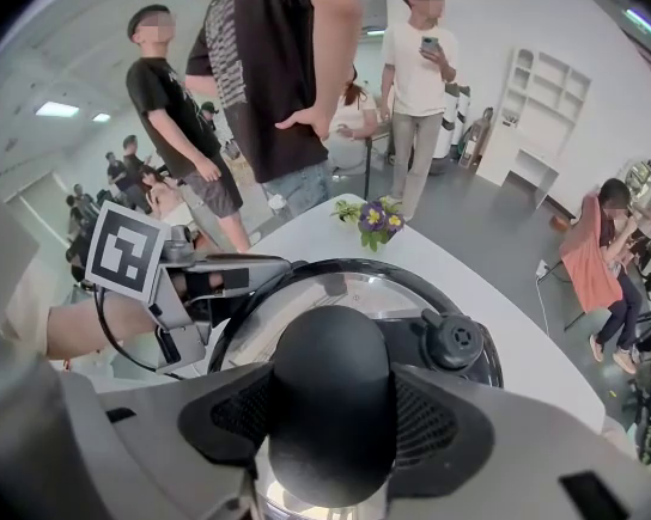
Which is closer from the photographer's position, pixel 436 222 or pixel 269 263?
pixel 269 263

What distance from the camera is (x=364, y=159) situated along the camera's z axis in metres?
1.347

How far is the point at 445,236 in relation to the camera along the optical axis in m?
1.452

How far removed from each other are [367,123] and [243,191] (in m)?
2.052

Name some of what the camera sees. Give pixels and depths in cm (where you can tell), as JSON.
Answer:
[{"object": "valve", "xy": [455, 341]}, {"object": "black round knob", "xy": [332, 386], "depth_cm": 6.9}]

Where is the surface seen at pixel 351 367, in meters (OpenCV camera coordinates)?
(0.011, 0.048, 0.073)

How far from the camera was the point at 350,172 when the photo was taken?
133.4cm

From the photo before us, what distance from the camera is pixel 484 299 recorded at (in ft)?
1.064

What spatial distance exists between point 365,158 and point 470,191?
151.1cm

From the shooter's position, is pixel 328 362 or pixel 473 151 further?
pixel 473 151

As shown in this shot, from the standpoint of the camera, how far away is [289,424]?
66 millimetres

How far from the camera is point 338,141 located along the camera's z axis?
1.113 meters

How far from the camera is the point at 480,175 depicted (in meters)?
1.969

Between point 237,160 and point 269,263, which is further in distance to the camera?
point 237,160

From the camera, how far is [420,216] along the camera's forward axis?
1.620 meters

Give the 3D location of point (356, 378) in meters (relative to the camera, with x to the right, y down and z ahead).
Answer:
(0.013, 0.053, 0.070)

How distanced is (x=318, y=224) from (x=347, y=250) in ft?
0.435

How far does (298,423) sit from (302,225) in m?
0.509
